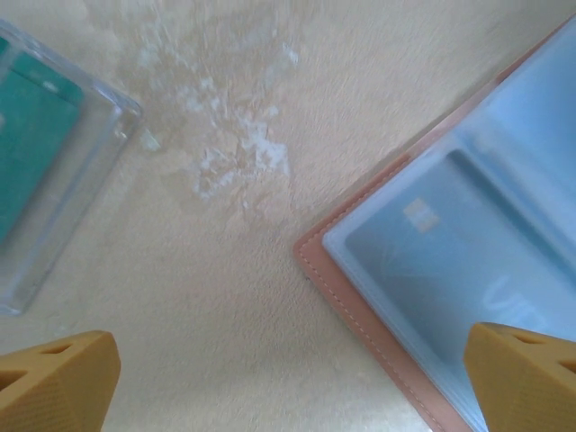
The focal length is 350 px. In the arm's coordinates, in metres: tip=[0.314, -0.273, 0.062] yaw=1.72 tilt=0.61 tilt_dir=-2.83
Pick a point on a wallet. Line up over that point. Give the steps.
Wallet: at (456, 238)
Spot straight below the gripper: (299, 318)
Error right in the picture ≈ 0.057 m
Error up in the picture ≈ 0.030 m
Picture right, in the arm's axes = (cos(yaw), sin(yaw)) = (cos(1.72), sin(1.72)) = (-0.149, 0.989)
Picture up, in the arm's axes = (-sin(yaw), cos(yaw)) = (-0.989, -0.149)
Move = error right × picture right + error up × picture up = 0.057 × (-0.149, 0.989) + 0.030 × (-0.989, -0.149) = (-0.038, 0.052) m
Target = tip + move = (0.314, -0.273) + (-0.038, 0.052) = (0.276, -0.221) m
Length of the move = √((-0.038)² + 0.052²) = 0.064 m
Lined up before moving (within 0.02 m)? 0.064 ≥ 0.02, so no
